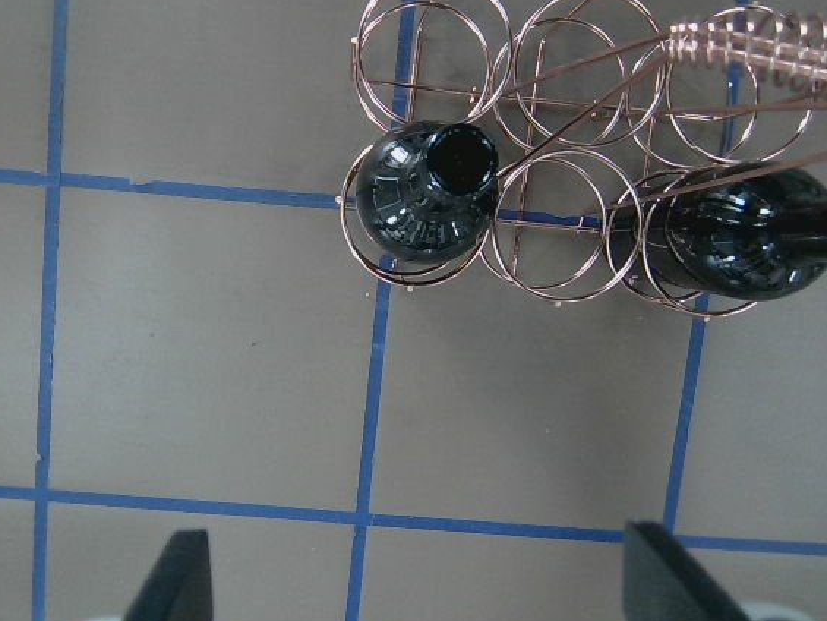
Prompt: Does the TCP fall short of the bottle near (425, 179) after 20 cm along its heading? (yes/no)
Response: No.

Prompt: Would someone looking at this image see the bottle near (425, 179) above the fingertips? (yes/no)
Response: Yes.

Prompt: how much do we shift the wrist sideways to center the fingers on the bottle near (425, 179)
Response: Right 1.1 cm.

